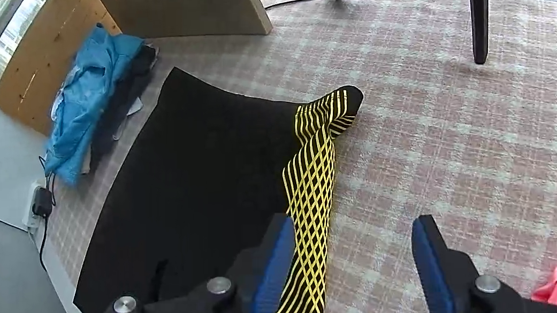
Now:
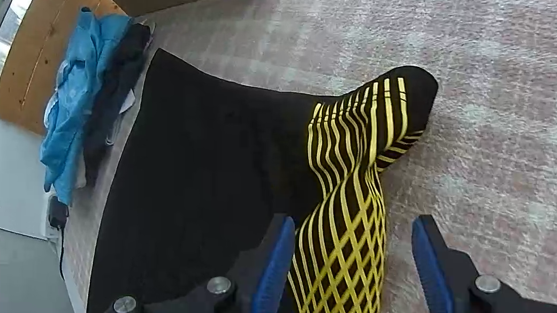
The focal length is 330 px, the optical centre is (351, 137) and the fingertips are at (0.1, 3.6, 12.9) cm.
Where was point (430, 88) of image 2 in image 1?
[359, 97]
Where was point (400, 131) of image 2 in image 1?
[343, 114]
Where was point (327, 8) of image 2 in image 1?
[304, 54]
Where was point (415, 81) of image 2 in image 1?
[351, 92]
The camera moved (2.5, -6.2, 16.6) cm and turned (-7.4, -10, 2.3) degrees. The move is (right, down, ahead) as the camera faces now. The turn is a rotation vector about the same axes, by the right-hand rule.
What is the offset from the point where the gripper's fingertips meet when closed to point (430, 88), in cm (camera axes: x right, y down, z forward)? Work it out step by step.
Same point in image 1: (359, 97)
Lens distortion: small
Without the rotation = (359, 97) rotated by (7.4, 10, -2.3) degrees = (416, 50)
Disparity in y = 50 − 88 = -38 px
Pixels from centre = 50 − 137 = -87 px
Depth = (focal length × move down − pixels from centre × move ahead) ÷ disparity = (330 × (-6.2) − (-87) × 16.6) ÷ (-38) = (-2046 − (-1444.2)) ÷ (-38) = -601.8 ÷ (-38) = 15.8 cm
Right of the camera ≈ 3.9 cm
Down from the camera ≈ -2.5 cm
From the fingertips = (right, down, depth) − fingertips = (3.9, -2.5, 15.8) − (0.1, 3.6, 12.9) = (3.8, -6.1, 2.9) cm
Between the fingers? no
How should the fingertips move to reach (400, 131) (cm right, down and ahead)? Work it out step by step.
Same point in image 1: (343, 114)
Lens distortion: small
Without the rotation = (343, 114) rotated by (7.4, 10, -2.3) degrees = (400, 69)
Disparity in y = 69 − 131 = -62 px
Pixels from centre = 69 − 137 = -68 px
Depth = (focal length × move down − pixels from centre × move ahead) ÷ disparity = (330 × (-6.2) − (-68) × 16.6) ÷ (-62) = (-2046 − (-1128.8)) ÷ (-62) = -917.2 ÷ (-62) = 14.8 cm
Right of the camera = (x − centre x) × depth ÷ focal length = (400 − 351) × 14.8 ÷ 330 = 2.2 cm
Down from the camera = (y − centre y) × depth ÷ focal length = (131 − 137) × 14.8 ÷ 330 = -0.3 cm
From the fingertips = (right, down, depth) − fingertips = (2.2, -0.3, 14.8) − (0.1, 3.6, 12.9) = (2.1, -3.9, 1.9) cm
Between the fingers? no
